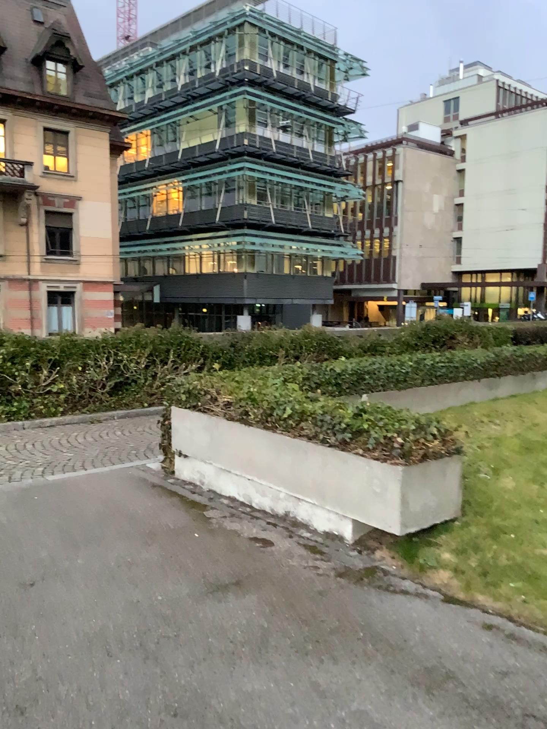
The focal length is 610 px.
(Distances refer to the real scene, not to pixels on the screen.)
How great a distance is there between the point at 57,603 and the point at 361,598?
5.20ft

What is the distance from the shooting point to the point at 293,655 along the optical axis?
104 inches

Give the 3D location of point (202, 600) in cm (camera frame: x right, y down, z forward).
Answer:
(-37, 128, 316)

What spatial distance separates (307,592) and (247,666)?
28.8 inches

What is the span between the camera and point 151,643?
2.75 m

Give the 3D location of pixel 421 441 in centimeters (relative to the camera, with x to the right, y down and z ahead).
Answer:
(94, 54, 381)

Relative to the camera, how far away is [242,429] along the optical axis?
4.81 meters

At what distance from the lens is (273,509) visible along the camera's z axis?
461 cm

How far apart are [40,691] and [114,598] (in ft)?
2.56

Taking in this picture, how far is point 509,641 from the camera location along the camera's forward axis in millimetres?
2711

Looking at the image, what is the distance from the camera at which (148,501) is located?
4.86 meters

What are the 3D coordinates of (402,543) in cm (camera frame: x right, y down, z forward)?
(81, 117, 378)

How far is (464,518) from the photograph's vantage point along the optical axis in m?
4.00

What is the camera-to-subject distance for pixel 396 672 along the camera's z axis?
2.49 metres

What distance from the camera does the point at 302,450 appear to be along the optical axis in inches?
168
